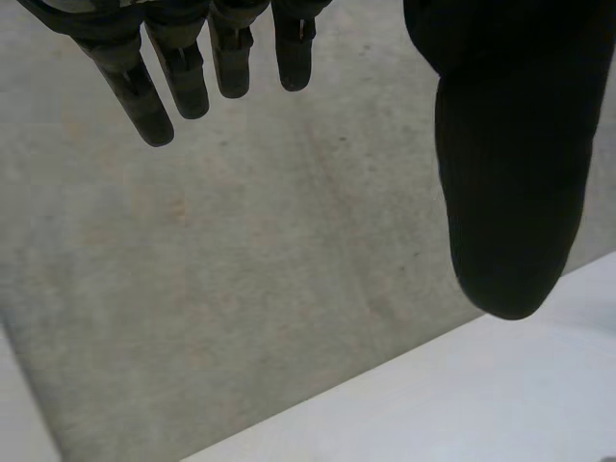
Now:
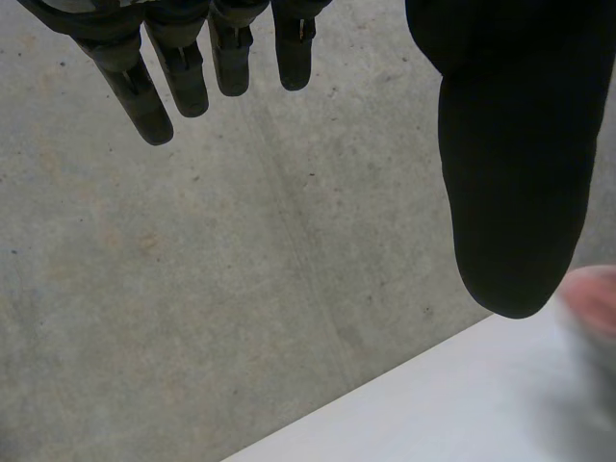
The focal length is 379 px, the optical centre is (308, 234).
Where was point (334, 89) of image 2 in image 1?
[367, 46]
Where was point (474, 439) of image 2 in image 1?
[515, 415]
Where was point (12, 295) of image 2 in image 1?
[48, 258]
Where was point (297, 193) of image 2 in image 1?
[327, 159]
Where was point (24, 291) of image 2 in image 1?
[59, 255]
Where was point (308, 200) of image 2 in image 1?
[339, 166]
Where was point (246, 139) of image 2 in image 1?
[274, 101]
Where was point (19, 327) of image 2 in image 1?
[56, 290]
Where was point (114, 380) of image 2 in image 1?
[145, 344]
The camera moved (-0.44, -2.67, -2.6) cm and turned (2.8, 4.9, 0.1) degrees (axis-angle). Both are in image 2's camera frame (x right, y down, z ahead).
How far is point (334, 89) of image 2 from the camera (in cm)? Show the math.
In image 1: (367, 46)
Lens distortion: small
Without the rotation = (367, 46) rotated by (-2.8, -4.9, -0.1) degrees = (333, 70)
Shift in y = 70 - 89 = -19 px
Pixels from centre = 70 - 234 = -164 px
Depth = (focal length · move down - pixels from centre · move ahead) / shift = (379 · (-2.67) - (-164) · (-2.6)) / (-19) = (-1011.93 - 426.4) / (-19) = -1438.33 / (-19) = 75.7 cm
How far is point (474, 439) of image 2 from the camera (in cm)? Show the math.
In image 1: (515, 415)
Lens distortion: small
Without the rotation = (515, 415) rotated by (-2.8, -4.9, -0.1) degrees = (479, 430)
Shift in y = 430 - 439 = -9 px, too small to triangulate
Depth by eye ≈ 50.3 cm
